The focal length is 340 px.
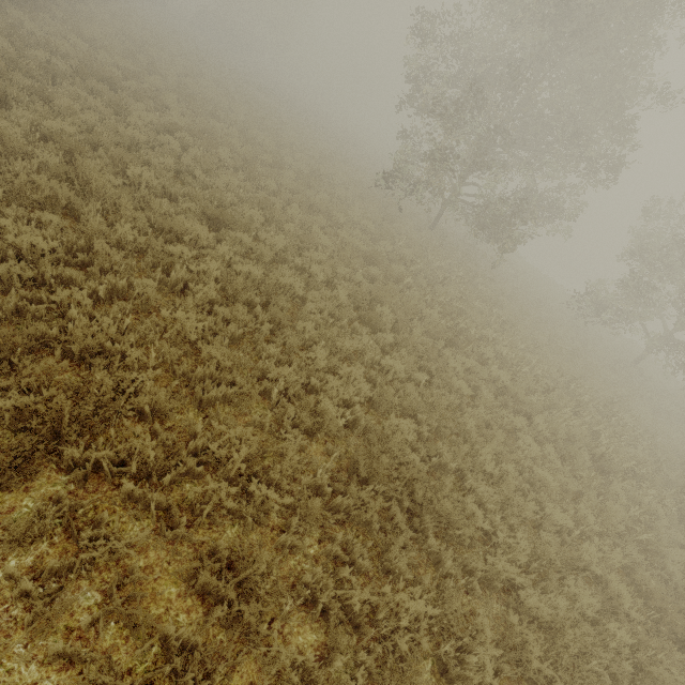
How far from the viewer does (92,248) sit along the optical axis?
5922 mm

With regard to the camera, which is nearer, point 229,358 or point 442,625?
point 442,625

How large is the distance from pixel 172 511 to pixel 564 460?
29.5 feet

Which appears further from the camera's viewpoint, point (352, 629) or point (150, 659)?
point (352, 629)

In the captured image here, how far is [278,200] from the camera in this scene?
11203mm

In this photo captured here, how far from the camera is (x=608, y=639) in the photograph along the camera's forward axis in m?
4.66

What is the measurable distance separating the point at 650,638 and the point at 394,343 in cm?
686

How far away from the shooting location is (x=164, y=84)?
15875 millimetres

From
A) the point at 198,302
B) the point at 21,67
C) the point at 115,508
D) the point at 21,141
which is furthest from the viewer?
the point at 21,67

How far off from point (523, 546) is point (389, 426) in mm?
2604

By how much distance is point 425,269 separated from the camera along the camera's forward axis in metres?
14.2

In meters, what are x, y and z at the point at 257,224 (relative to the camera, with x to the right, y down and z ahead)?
(-2.28, -3.18, 9.20)

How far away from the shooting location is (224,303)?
6.52 metres

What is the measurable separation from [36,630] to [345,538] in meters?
2.97

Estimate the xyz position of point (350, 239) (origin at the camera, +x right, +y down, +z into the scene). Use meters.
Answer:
(0.28, -3.56, 11.79)

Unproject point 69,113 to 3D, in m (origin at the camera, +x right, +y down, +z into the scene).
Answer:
(-6.77, -5.66, 8.48)

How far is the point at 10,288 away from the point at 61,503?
3.22 meters

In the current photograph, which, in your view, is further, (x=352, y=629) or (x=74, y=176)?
(x=74, y=176)

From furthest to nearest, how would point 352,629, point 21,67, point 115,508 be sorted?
point 21,67 → point 352,629 → point 115,508

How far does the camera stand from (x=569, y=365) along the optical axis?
14.5 m

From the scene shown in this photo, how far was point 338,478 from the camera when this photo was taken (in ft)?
16.5

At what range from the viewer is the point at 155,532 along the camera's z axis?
11.6 feet

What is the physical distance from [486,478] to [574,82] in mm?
19324
